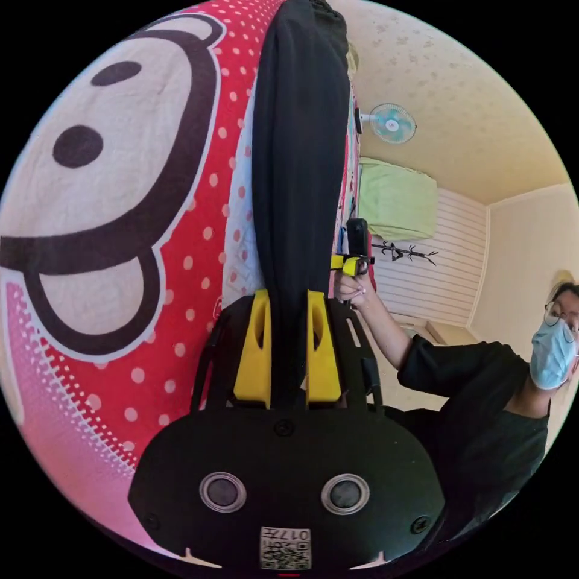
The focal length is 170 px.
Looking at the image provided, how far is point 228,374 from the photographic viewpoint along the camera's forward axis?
0.068 meters

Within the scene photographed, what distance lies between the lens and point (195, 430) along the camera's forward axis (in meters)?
0.042

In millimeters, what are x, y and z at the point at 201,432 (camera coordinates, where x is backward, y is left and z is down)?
(-42, 30, 46)

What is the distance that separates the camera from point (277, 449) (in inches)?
1.57

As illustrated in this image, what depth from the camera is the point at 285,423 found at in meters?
0.048

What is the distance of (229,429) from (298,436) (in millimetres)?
23

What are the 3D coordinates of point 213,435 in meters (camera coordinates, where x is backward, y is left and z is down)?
(-0.041, 0.026, 0.046)

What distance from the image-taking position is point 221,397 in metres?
0.059

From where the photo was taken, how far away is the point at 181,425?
0.042 m

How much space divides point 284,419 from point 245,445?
0.051 feet

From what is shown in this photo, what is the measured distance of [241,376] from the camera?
0.068 metres

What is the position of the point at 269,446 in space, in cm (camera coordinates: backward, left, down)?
(-4.1, 0.7, 4.7)

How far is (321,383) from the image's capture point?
0.067 metres

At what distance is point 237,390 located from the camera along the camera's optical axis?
63 millimetres

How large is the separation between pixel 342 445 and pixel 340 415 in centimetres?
1.1
